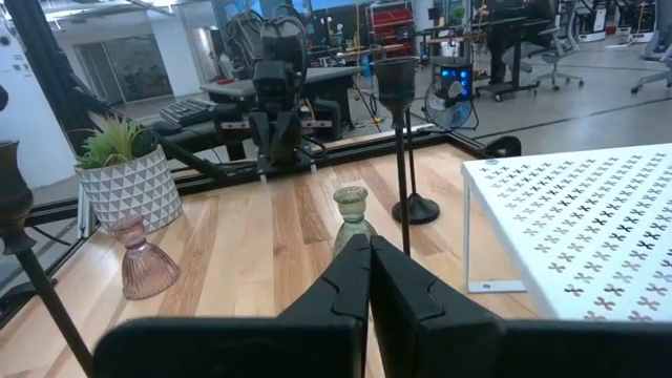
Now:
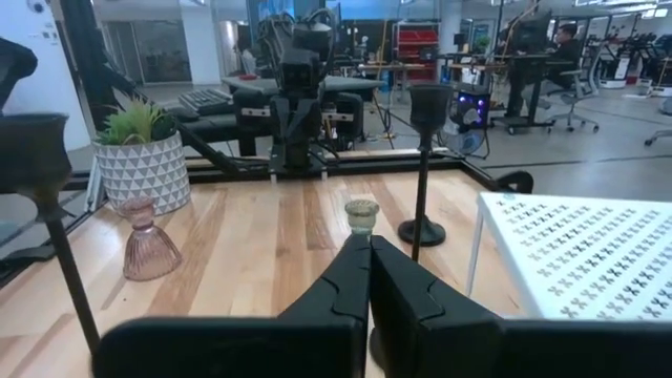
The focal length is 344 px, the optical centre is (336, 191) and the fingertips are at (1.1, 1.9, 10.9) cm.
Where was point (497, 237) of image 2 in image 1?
[482, 204]
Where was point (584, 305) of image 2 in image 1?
[571, 258]
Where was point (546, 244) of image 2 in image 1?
[531, 203]
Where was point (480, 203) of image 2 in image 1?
[464, 172]
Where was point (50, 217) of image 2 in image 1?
[18, 248]
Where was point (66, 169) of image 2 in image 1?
[27, 197]
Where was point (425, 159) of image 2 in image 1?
[401, 137]
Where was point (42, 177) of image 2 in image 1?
[3, 209]
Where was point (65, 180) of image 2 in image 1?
[29, 208]
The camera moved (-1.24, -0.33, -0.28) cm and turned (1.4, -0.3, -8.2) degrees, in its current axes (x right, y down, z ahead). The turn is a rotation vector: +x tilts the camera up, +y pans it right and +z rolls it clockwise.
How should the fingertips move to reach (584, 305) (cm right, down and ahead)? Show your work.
In image 1: (571, 258)
Lens distortion: small
Corrected for the turn = (571, 258) rotated by (-1.4, 0.3, 8.2) degrees = (562, 300)
Shift in x = 562 - 584 = -22 px
Pixels from centre = 562 - 336 = 226 px
Depth = (focal length * move right - pixels from centre * move ahead) / shift = (344 * (-1.24) - 226 * (-0.28)) / (-22) = (-426.56 - (-63.28)) / (-22) = -363.28 / (-22) = 16.5 cm
Right of the camera ~ 12.1 cm
Down from the camera ~ 5.5 cm
Offset = (right, down, depth) - fingertips = (12.1, 5.5, 16.5) - (1.1, 1.9, 10.9) = (11.0, 3.6, 5.6) cm
Between the fingers? no
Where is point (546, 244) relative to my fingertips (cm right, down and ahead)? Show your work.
In image 1: (531, 203)
Lens distortion: small
Corrected for the turn = (531, 203) rotated by (-1.4, 0.3, 8.2) degrees = (529, 239)
Shift in x = 529 - 546 = -17 px
Pixels from centre = 529 - 336 = 193 px
Depth = (focal length * move right - pixels from centre * move ahead) / shift = (344 * (-1.24) - 193 * (-0.28)) / (-17) = (-426.56 - (-54.04)) / (-17) = -372.52 / (-17) = 21.9 cm
Right of the camera = (x - centre x) * depth / focal length = (546 - 336) * 21.9 / 344 = 13.4 cm
Down from the camera = (y - centre y) * depth / focal length = (244 - 191) * 21.9 / 344 = 3.4 cm
Offset = (right, down, depth) - fingertips = (13.4, 3.4, 21.9) - (1.1, 1.9, 10.9) = (12.3, 1.5, 11.0) cm
Between the fingers? no
